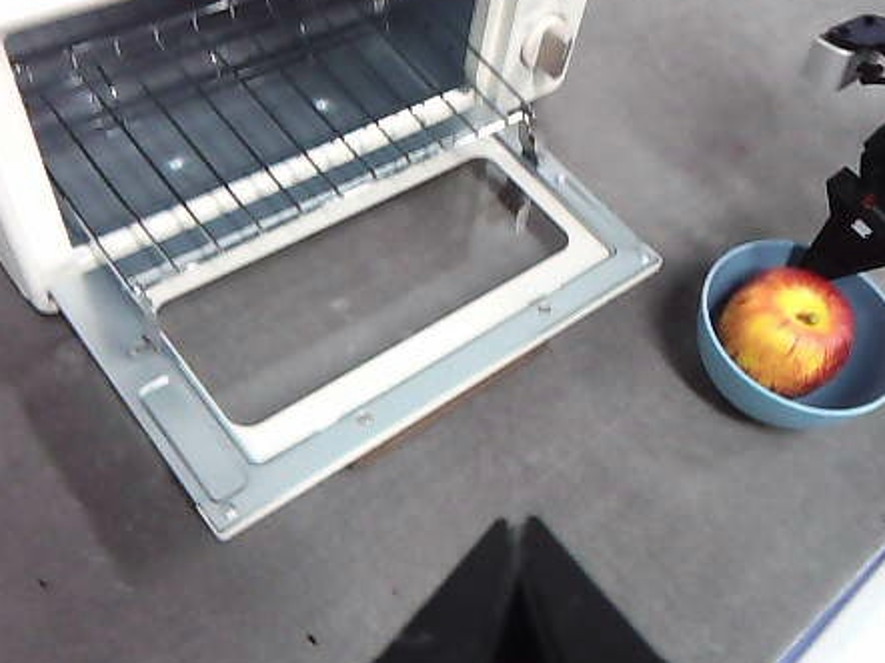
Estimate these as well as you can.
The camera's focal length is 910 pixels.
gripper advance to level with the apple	366 mm
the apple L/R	right
